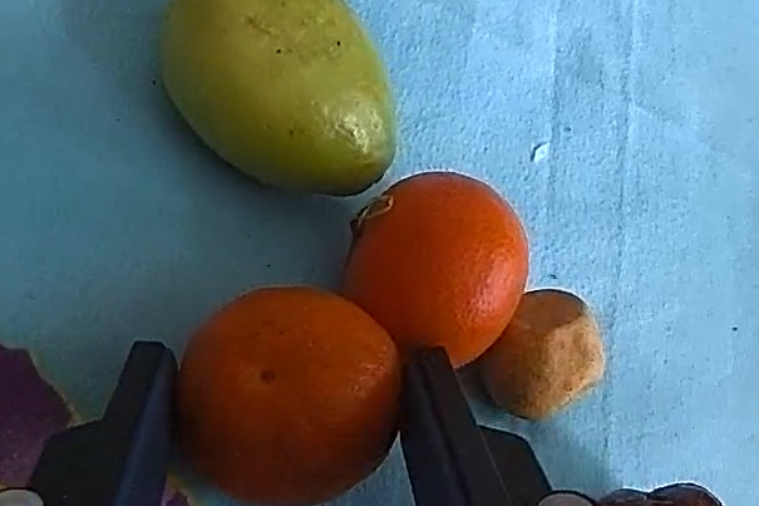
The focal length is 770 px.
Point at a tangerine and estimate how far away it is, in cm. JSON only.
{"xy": [291, 378], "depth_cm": 10.8}
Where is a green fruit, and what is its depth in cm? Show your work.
Pixel: (270, 67)
Edge pixels: (210, 147), (349, 8)
Size in pixels = sqrt((349 - 210)**2 + (147 - 8)**2) = 197 px
Actual size ~ 3.6 cm
Distance = focal length * actual size / size in pixels = 770 * 3.6 / 197 = 14.1 cm
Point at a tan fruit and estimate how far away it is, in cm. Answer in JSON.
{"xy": [550, 355], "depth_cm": 12.8}
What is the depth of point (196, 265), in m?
0.137
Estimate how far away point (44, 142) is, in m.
0.139
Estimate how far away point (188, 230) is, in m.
0.140
